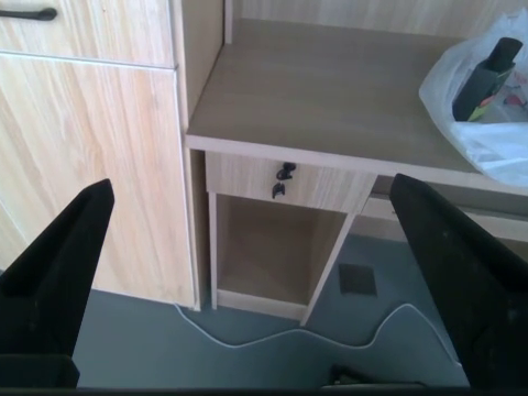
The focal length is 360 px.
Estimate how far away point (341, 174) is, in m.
0.593
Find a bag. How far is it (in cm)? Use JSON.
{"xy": [514, 144], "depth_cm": 46.9}
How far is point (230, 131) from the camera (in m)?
0.586
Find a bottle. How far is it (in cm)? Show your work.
Location: (482, 87)
Edge pixels: (473, 70), (499, 88)
Size in the image = sqrt((499 - 473)^2 + (88 - 70)^2) = 32 px
Actual size ≈ 5.1 cm
Depth = focal length * actual size / size in the image = 360 * 5.1 / 32 = 57.4 cm
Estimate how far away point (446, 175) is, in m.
0.538
